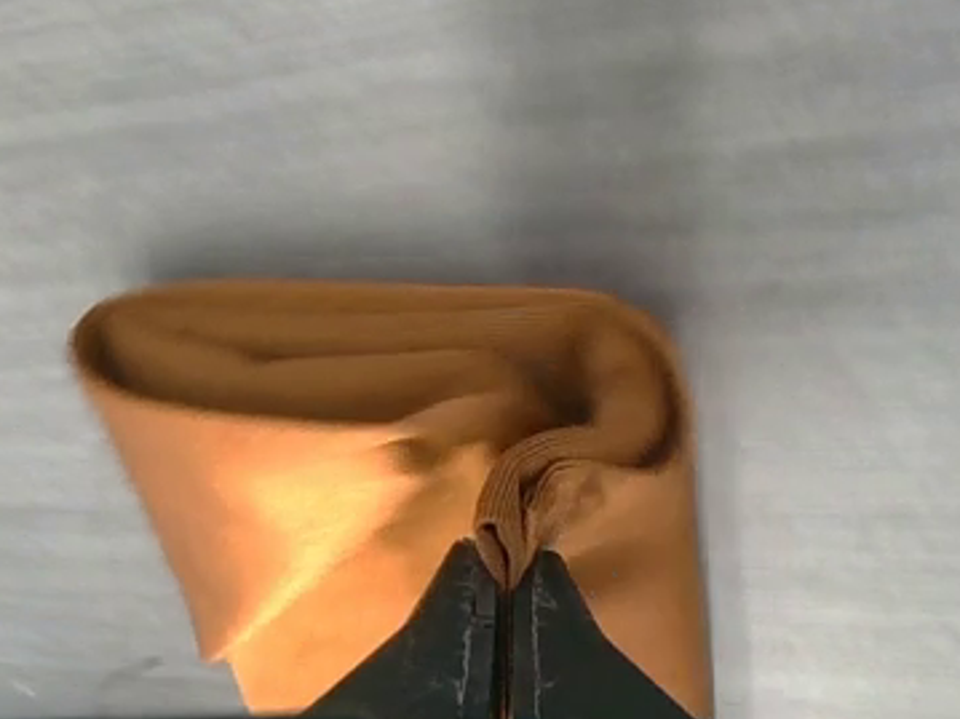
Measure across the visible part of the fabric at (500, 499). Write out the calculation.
Actual size ≈ 9.7 cm
Edges: (141, 495), (694, 502)
Size in the image = √((694 - 141)² + (502 - 495)²) = 553 px
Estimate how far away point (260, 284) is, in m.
0.173
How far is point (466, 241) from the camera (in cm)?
16.3
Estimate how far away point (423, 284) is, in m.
0.168
